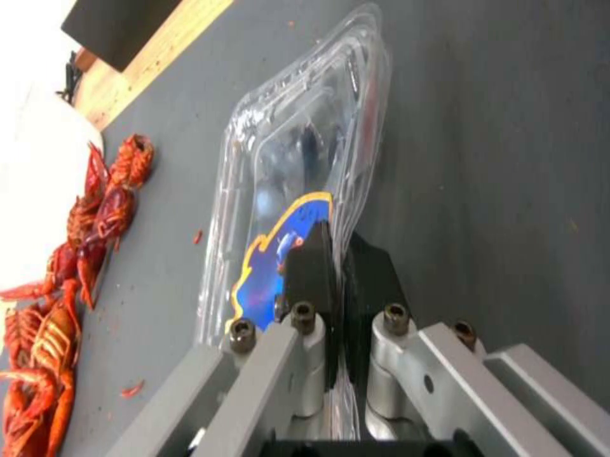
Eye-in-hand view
Calculate the distance from the takeout container lid at x=298, y=166 to the surface at x=11, y=205.
=> Around 32.9 centimeters.
Calculate the distance from the surface at x=282, y=132 to the surface at x=471, y=252.
=> Around 10.7 centimeters.
Calculate the distance from the surface at x=318, y=143 to the surface at x=455, y=304.
=> Around 8.6 centimeters.
Calculate the distance from the surface at x=218, y=98 to the surface at x=438, y=84.
=> Around 18.9 centimeters.
Are the camera and the surface at x=318, y=143 separated by more than 7.7 centimeters?
=> Yes.
Okay, how far behind the surface at x=455, y=304 does the takeout container lid at x=298, y=166 sit?
=> Around 4.3 centimeters.
